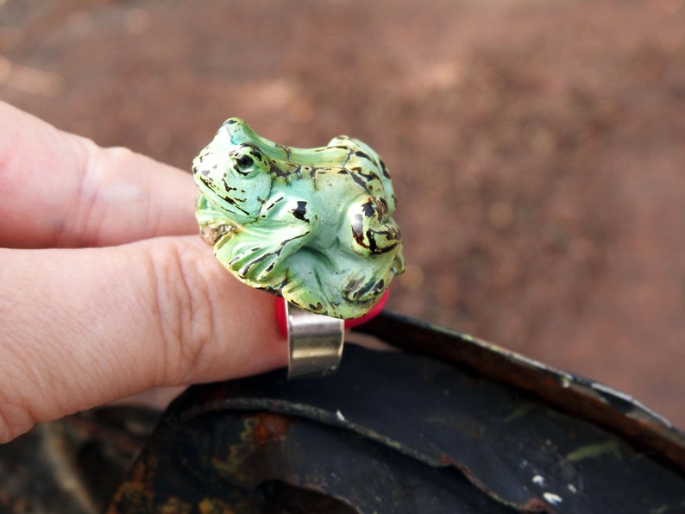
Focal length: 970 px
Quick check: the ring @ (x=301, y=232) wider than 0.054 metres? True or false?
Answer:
false
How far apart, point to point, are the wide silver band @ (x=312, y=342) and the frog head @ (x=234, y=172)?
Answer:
about 0.027 metres
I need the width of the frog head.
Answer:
about 0.010 metres
